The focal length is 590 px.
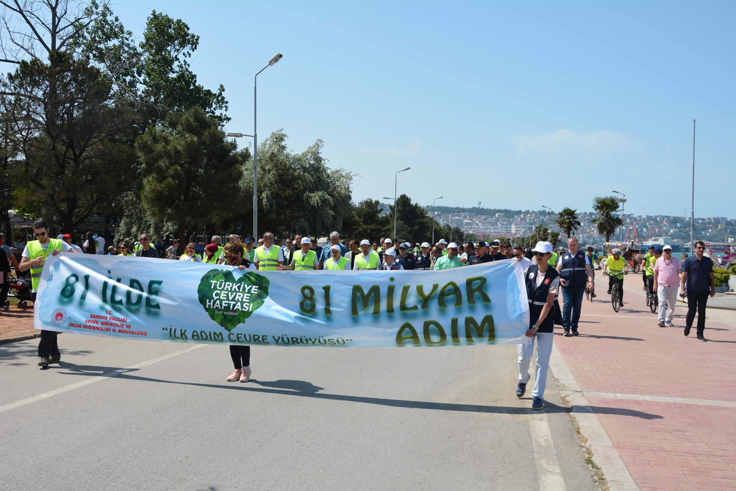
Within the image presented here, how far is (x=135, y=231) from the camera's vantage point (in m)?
38.7

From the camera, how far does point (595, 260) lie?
36156 millimetres

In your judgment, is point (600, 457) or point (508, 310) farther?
point (508, 310)

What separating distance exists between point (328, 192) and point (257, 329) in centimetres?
3988

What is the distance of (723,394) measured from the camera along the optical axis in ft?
23.6

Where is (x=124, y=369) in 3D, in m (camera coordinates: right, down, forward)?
(-3.39, 1.72, 8.18)

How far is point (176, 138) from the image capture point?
33.7 m

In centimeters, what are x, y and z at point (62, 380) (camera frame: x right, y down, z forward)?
(-387, 171, 746)

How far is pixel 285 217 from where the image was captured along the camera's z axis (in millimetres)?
41156

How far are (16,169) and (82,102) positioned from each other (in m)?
5.21

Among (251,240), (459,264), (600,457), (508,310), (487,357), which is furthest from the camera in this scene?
(251,240)

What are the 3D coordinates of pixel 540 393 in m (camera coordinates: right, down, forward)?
(1.90, 1.63, 6.50)

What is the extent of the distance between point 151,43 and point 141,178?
67.4 feet

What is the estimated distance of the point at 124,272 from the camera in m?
8.15

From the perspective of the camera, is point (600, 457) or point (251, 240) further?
point (251, 240)

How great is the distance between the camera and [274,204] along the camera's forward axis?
4169 cm

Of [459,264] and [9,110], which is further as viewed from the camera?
[9,110]

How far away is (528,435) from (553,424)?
49 cm

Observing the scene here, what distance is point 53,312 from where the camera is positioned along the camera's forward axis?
818cm

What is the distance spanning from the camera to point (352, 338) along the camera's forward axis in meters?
7.12

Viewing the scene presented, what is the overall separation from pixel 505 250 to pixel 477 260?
0.79 meters

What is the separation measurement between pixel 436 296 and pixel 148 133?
32.6m

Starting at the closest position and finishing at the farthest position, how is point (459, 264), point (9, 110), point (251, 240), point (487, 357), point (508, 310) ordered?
point (508, 310) < point (487, 357) < point (459, 264) < point (251, 240) < point (9, 110)
